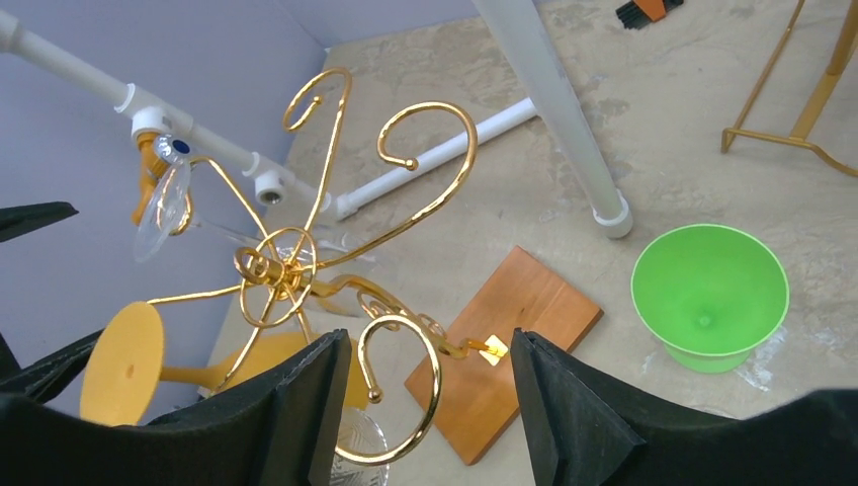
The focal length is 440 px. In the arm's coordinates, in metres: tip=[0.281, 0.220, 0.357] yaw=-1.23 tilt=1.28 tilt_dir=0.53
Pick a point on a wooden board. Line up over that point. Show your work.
Wooden board: pixel (525, 299)
Where the gripper would land: (620, 398)
Offset right in the image ~ -0.078 m
Offset up in the image ~ 0.105 m
Image right, in the arm's axes = (cos(yaw), sin(yaw)) = (cos(-1.23), sin(-1.23)) = (0.334, -0.942)
Image up, in the arm's axes = (-sin(yaw), cos(yaw)) = (0.942, 0.334)
Move = offset right * image right + offset up * image up = -0.078 * (0.334, -0.942) + 0.105 * (0.942, 0.334) = (0.073, 0.109) m
Goal = tip + move = (0.281, 0.220) + (0.073, 0.109) = (0.354, 0.329) m
Distance to move = sqrt(0.073**2 + 0.109**2) = 0.131 m
Lined up before the move (within 0.02 m)? 0.131 >= 0.02, so no
